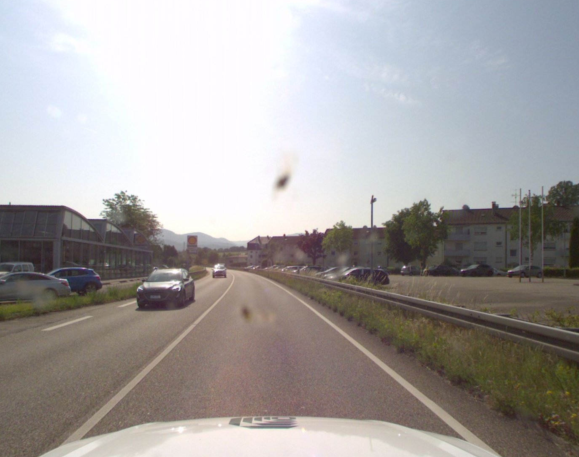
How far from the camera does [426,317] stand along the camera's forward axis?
26.8ft

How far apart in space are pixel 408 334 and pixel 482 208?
79.8 m

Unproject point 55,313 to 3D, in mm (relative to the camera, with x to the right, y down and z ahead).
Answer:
(-8578, 3057, 14081)

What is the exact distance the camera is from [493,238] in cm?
7413

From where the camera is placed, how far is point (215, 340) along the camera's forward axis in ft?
27.2

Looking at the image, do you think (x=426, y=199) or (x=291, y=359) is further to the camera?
(x=426, y=199)

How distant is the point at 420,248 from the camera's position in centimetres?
8170

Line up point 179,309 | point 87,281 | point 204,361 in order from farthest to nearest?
point 87,281
point 179,309
point 204,361

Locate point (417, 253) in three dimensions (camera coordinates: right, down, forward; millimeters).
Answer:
(24355, 4928, 81246)

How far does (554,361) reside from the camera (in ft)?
15.9

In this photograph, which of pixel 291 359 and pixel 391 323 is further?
pixel 391 323

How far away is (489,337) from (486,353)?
3.15 feet

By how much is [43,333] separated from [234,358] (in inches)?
239

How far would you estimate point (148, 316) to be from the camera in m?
12.6

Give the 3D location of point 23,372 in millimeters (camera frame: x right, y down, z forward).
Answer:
(-4070, 2175, 5777)

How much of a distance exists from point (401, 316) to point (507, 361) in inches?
181

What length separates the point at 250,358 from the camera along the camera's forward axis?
6.70m

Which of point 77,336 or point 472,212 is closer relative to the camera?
point 77,336

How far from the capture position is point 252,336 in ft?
29.1

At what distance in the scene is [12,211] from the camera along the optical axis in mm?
34144

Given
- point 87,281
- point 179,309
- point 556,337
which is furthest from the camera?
point 87,281

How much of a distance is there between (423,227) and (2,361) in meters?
65.1

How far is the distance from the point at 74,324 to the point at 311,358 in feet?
25.8
